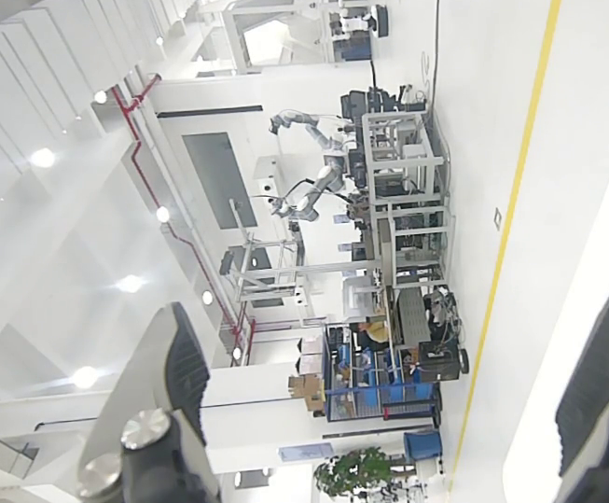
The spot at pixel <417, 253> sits 458 cm from the camera.
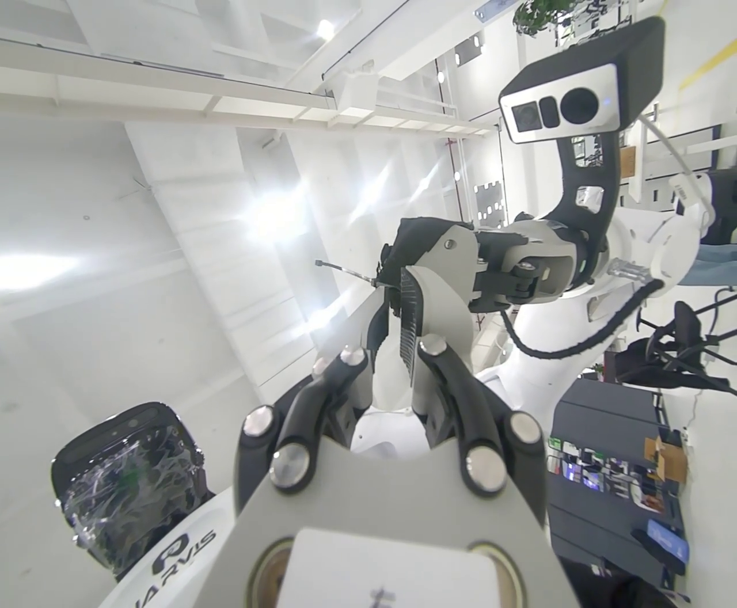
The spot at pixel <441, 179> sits 690 cm from the camera.
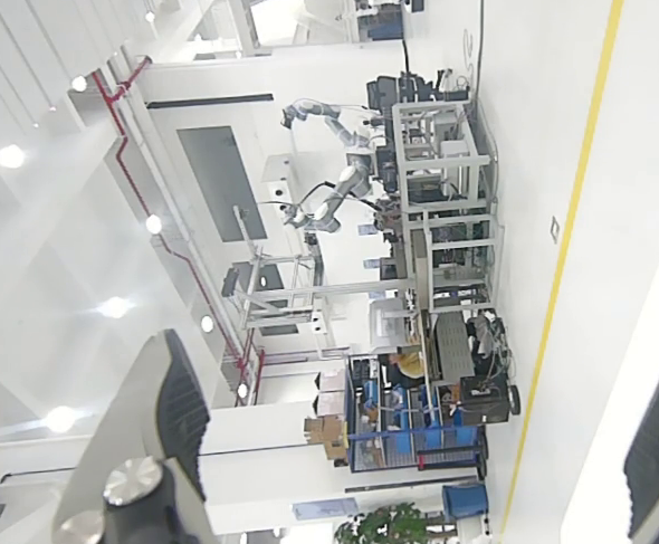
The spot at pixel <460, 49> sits 429 cm from the camera.
